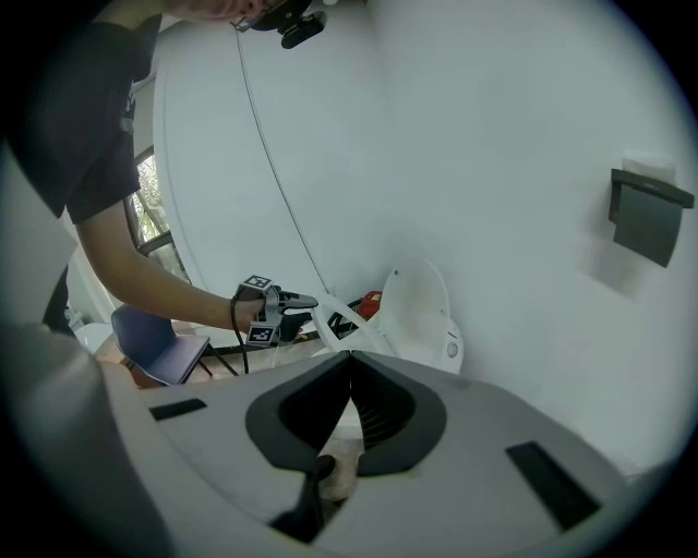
Estimate depth: the seat seen at (x=338, y=324).
127.0 cm.
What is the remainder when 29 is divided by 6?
The remainder is 5.
distance pixel (x=466, y=277) and pixel (x=288, y=271)
105.7 cm.
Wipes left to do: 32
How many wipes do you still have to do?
32 wipes
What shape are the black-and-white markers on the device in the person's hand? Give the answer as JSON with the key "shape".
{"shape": "square"}
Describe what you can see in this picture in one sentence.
A person in a dark short-sleeved top holds a gripper with square black-and-white markers near a white toilet in a white-walled room, with a chair and a window to the left and a toilet paper holder on the right wall.
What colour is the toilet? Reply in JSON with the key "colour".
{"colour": "white"}
